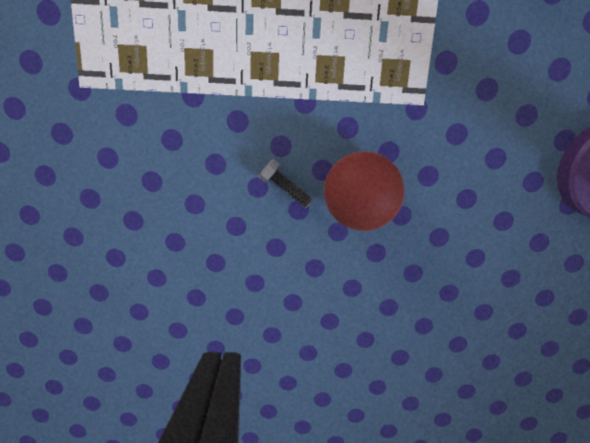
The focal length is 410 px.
the ball located at [364, 191] distance from fingertips (centimeters) = 22
tool tip to the spot at pixel [59, 196] along axis (centimeters) = 28
finger-to-bolt located at [284, 183] gap (centimeters) = 26
delta to the spot at pixel [88, 70] (gripper frame) (centimeters) = left by 15; up by 8; forward by 28
gripper tip distance to the spot at pixel [321, 24] (centimeters) = 30
